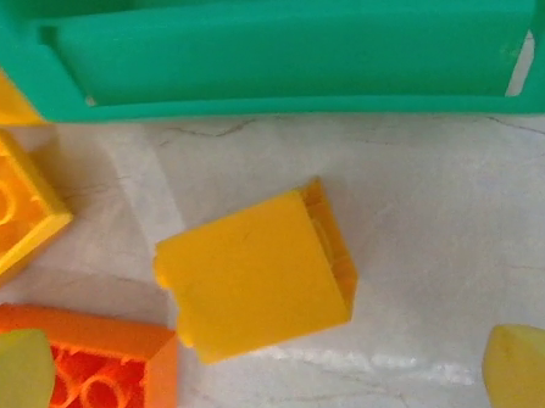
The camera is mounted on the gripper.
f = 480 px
Between the spot at pixel <496, 333> and the tabletop at <461, 244>, the lens is nearest to the spot at pixel <496, 333>.
Looking at the green bin at <300, 49> and the yellow brick at <255, 274>, what sits nearer the lens is the green bin.
The range from the camera to the spot at pixel <462, 80> is 0.09 metres.
Looking through the camera, the spot at pixel <416, 49> is about 0.08 metres away.
